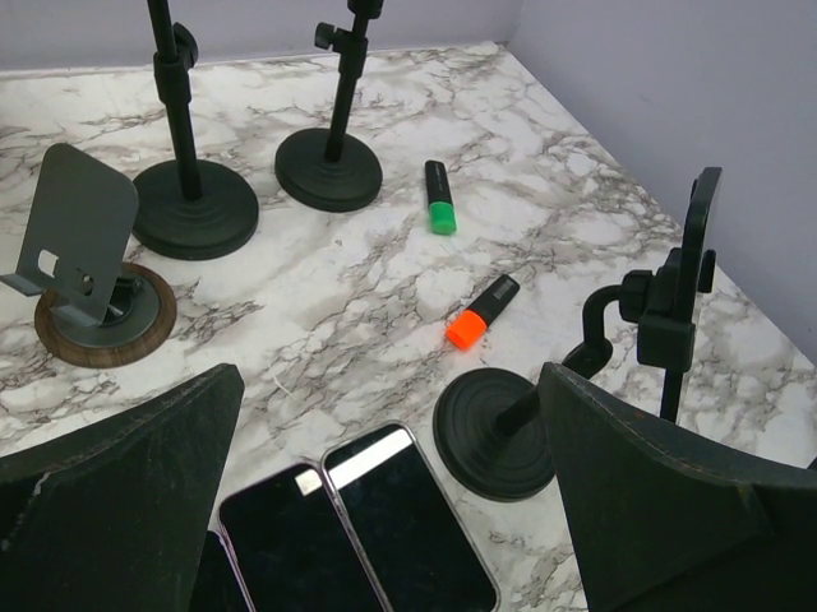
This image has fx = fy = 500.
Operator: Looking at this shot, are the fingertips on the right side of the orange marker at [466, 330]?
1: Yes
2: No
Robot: 2
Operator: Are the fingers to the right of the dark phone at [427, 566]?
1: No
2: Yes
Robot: 1
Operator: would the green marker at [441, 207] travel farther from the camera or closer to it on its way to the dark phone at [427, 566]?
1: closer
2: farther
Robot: 1
